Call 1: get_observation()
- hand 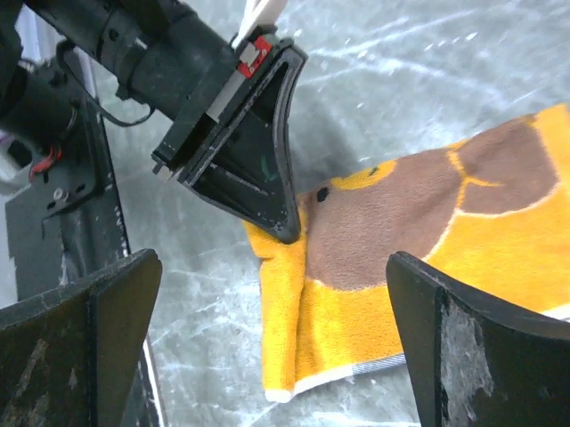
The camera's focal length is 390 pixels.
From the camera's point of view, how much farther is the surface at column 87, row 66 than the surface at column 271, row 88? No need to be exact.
221 mm
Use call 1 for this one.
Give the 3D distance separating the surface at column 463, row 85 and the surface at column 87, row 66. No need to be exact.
382 mm
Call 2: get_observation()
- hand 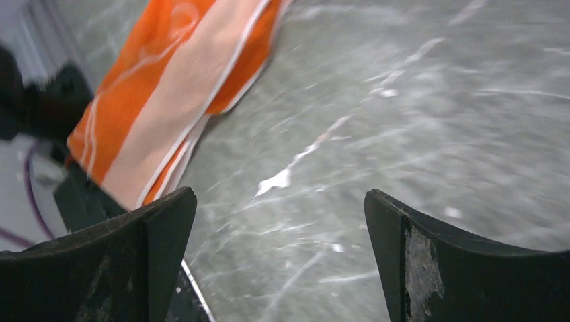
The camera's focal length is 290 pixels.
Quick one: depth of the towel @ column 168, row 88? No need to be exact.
271 mm
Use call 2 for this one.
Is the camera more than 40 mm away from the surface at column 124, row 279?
Yes
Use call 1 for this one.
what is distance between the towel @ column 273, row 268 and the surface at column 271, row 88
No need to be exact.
115 mm
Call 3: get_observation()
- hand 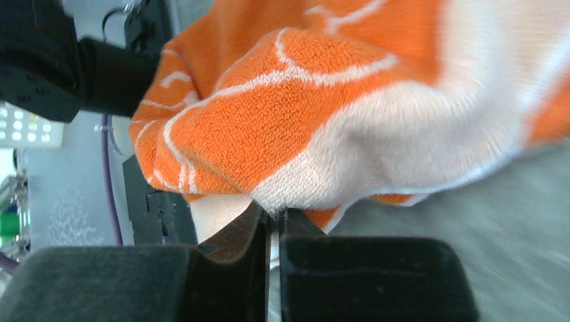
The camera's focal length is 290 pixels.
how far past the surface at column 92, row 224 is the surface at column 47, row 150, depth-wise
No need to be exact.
113 mm
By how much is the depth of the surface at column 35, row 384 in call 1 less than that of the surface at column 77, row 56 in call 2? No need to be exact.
350 mm
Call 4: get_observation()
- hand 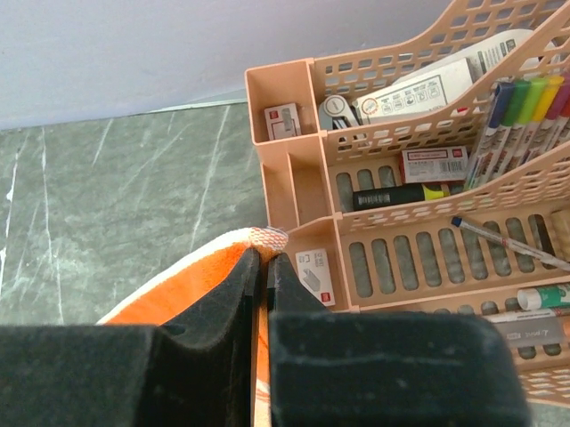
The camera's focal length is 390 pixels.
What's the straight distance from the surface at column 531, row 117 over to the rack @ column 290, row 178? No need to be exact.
215 mm
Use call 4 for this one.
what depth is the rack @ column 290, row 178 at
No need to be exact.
378 mm
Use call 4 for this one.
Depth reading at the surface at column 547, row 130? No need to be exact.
335 mm
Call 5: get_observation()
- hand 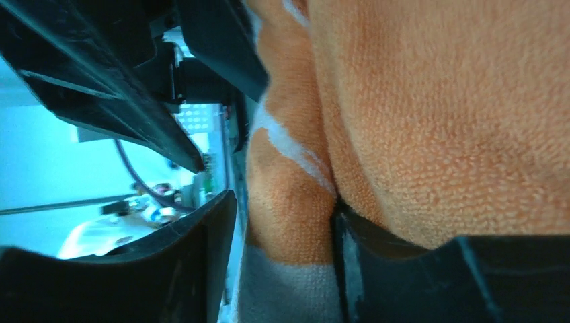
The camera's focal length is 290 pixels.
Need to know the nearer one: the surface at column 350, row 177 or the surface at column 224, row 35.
The surface at column 350, row 177
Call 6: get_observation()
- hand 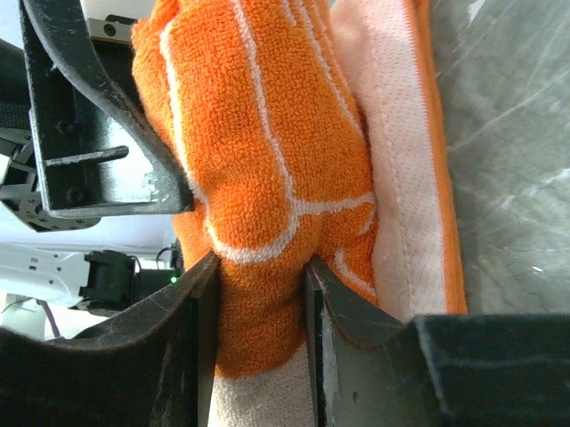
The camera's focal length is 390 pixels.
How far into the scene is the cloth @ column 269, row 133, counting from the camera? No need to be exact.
128 mm
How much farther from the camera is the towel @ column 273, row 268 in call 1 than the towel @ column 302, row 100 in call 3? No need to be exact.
150 mm
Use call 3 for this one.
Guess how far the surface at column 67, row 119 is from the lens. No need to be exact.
218 mm
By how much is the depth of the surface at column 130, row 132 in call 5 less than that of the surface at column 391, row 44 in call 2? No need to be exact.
141 mm
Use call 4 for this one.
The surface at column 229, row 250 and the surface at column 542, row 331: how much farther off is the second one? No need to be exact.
207 mm
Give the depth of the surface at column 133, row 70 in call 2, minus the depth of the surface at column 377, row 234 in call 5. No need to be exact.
191 mm
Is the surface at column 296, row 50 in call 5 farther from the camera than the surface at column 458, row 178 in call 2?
No
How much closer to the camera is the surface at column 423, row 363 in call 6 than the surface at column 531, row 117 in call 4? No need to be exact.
288 mm
